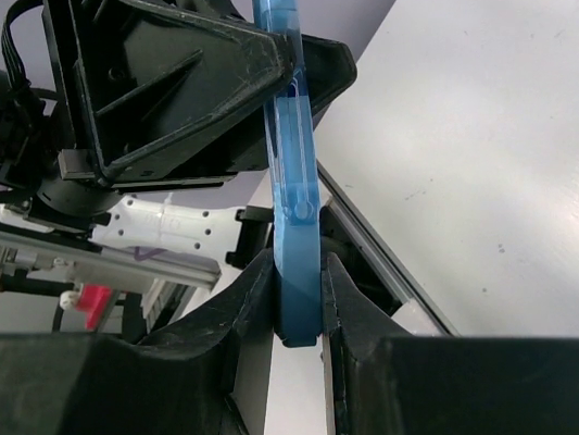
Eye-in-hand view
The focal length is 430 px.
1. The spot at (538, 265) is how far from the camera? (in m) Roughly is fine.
The spot at (538, 265) sits about 0.34 metres away.
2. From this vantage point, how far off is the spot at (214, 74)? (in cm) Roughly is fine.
It's roughly 13 centimetres from the lens.
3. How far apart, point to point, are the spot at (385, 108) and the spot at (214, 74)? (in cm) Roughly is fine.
About 47 centimetres.
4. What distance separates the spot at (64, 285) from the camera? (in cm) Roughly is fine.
It's roughly 133 centimetres from the lens.
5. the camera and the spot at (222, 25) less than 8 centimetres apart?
no
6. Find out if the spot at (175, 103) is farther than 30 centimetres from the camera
no
